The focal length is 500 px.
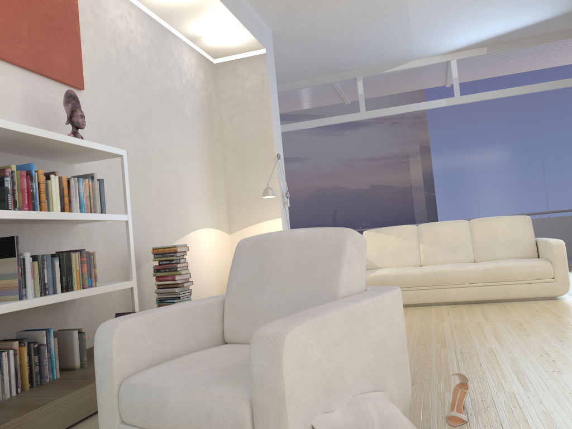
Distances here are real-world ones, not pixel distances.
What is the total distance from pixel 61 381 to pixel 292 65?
6.32m

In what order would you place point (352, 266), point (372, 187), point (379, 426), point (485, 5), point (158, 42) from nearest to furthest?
point (379, 426) < point (352, 266) < point (158, 42) < point (485, 5) < point (372, 187)

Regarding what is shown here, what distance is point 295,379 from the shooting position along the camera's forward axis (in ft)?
4.51

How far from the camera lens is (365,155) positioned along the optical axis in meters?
14.3

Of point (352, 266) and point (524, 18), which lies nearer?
point (352, 266)

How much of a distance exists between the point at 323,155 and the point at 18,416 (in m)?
12.1

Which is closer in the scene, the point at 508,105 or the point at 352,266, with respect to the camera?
the point at 352,266

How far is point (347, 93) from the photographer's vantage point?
9.47 m

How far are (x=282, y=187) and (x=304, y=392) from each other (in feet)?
16.4

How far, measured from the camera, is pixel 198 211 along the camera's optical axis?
18.2 feet

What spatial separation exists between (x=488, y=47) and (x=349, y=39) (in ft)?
8.07

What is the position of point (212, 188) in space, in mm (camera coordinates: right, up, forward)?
(-886, 313, 5978)

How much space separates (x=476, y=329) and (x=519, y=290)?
134 cm

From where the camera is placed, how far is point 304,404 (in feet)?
4.59

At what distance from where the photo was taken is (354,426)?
1.51 meters

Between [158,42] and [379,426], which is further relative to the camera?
[158,42]

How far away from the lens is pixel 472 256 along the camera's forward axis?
5.50 metres

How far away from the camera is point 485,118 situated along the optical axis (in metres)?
7.93

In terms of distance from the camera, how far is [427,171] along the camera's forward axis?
26.8 ft

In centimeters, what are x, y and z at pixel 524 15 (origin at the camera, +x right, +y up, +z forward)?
(329, 274, 683)

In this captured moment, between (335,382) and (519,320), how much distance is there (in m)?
2.97

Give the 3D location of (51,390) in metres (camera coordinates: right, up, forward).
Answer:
(-1.19, -0.90, 2.52)

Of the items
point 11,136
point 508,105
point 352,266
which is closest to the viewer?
point 352,266
